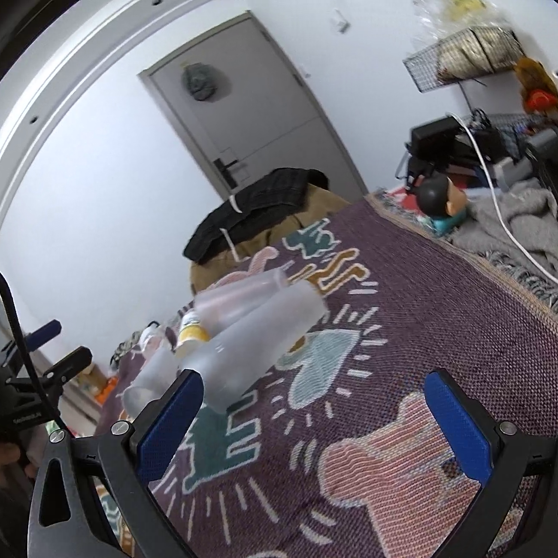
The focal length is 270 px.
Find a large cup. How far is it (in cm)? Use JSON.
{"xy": [229, 363], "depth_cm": 27.5}
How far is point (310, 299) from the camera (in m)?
0.321
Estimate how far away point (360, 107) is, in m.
1.035
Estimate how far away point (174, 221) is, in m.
1.603
